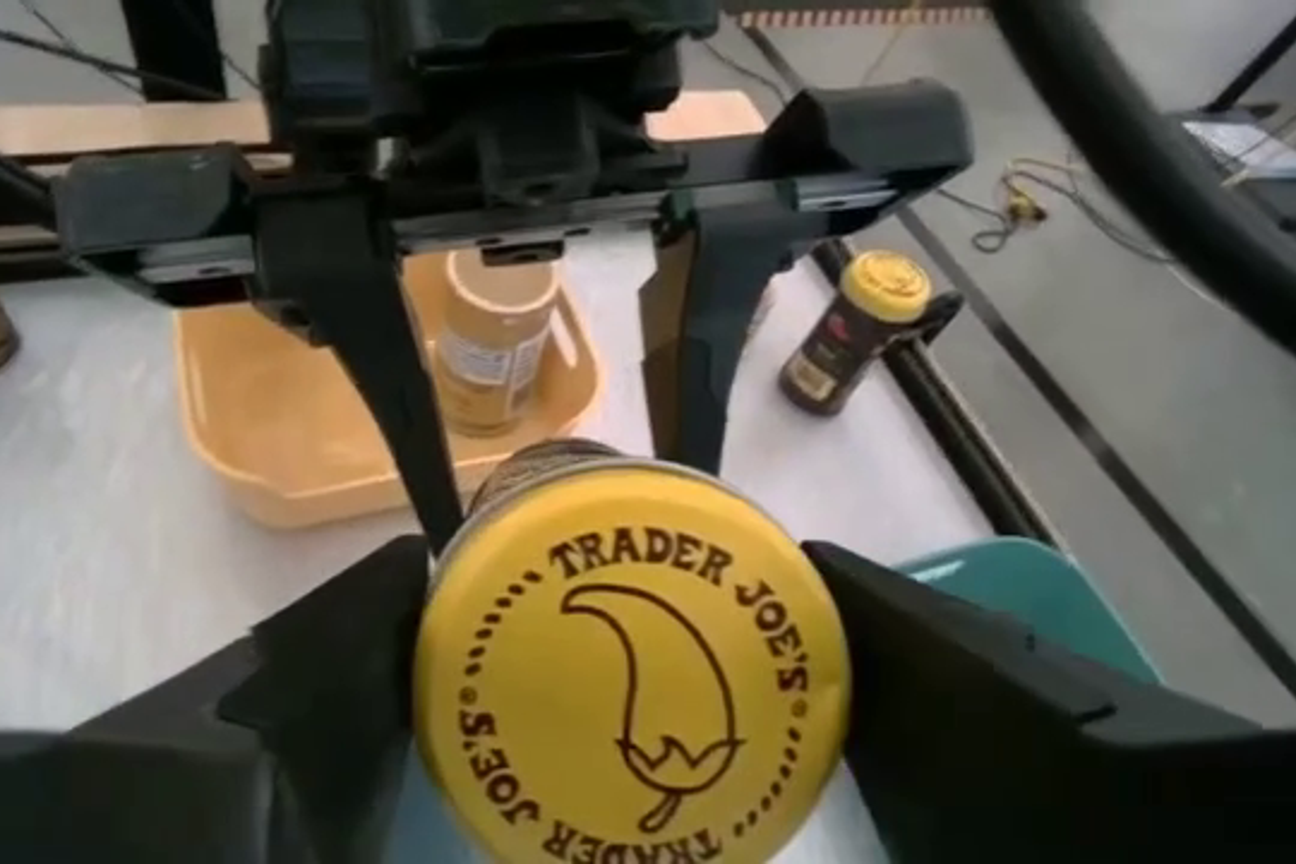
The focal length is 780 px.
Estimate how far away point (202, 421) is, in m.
0.375
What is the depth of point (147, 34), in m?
0.649
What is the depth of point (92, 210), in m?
0.141
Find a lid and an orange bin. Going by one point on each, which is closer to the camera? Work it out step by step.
Lid: at (632, 651), depth ~ 8.0 cm
Orange bin: at (284, 435), depth ~ 44.2 cm
Compare the depths: 8.0 < 44.2
Closer to the camera: lid
